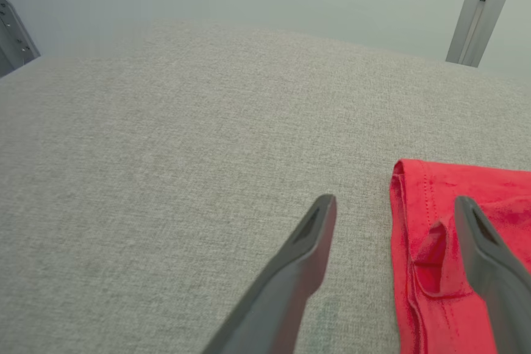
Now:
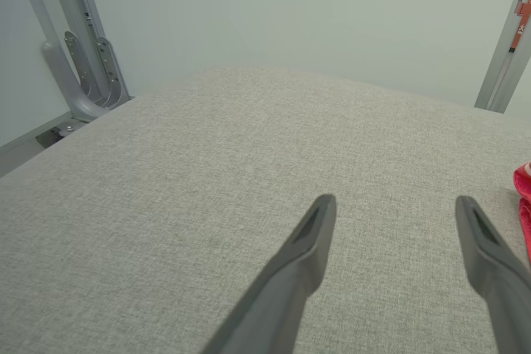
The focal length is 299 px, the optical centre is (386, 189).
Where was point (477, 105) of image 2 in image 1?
[448, 58]
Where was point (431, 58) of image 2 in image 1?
[395, 6]
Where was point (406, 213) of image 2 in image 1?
[360, 203]
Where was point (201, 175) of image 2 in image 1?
[80, 172]
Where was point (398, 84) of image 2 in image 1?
[359, 38]
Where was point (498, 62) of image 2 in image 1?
[470, 11]
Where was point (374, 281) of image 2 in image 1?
[316, 304]
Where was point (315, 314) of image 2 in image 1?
out of view
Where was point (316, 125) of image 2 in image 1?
[245, 91]
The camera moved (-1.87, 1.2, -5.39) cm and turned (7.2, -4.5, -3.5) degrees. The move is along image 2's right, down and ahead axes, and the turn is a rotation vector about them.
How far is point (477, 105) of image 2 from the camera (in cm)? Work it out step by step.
Match in image 1: (448, 58)
Lens distortion: small
With the camera's turn undone = (448, 58) rotated by (-7.2, 4.5, 3.5) degrees = (476, 103)
Parallax in y = 103 − 105 = -2 px, too small to triangulate
Depth ≈ 76.4 cm
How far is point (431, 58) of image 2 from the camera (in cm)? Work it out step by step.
Match in image 1: (395, 6)
Lens distortion: small
With the camera's turn undone = (395, 6) rotated by (-7.2, 4.5, 3.5) degrees = (427, 55)
Parallax in x = 427 − 431 = -4 px, too small to triangulate
Depth ≈ 70.4 cm
